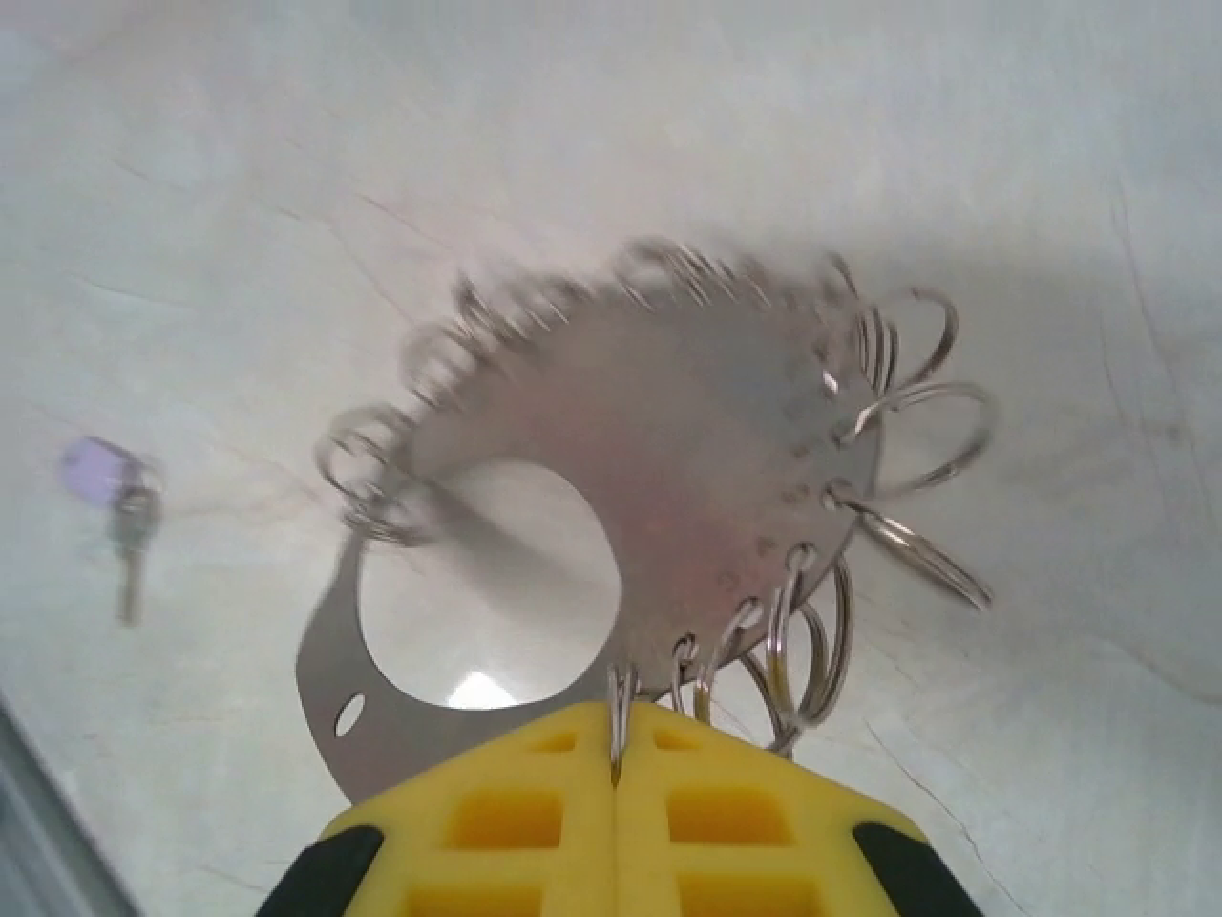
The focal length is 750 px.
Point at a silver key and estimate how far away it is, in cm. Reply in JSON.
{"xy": [138, 505], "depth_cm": 28.7}
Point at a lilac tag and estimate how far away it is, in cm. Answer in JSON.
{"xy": [96, 467], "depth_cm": 30.2}
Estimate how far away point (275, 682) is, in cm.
24.3
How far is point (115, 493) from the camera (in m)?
0.294
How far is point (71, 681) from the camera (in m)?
0.285
